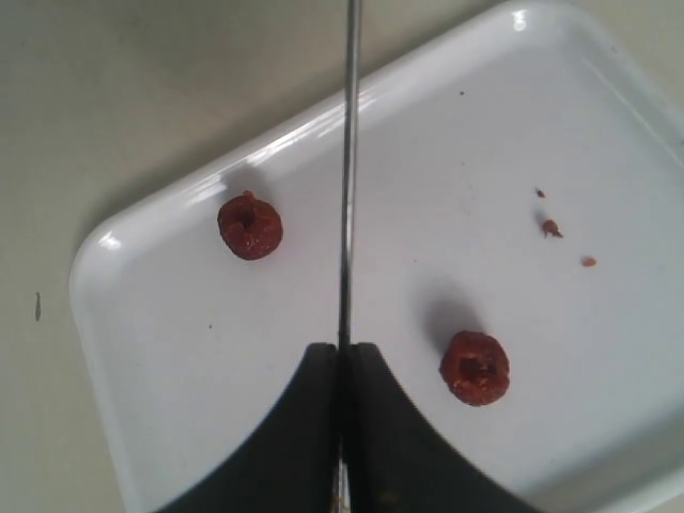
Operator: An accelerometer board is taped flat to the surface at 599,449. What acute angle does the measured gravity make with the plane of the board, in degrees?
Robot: About 87°
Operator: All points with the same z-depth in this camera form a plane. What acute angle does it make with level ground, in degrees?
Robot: About 20°
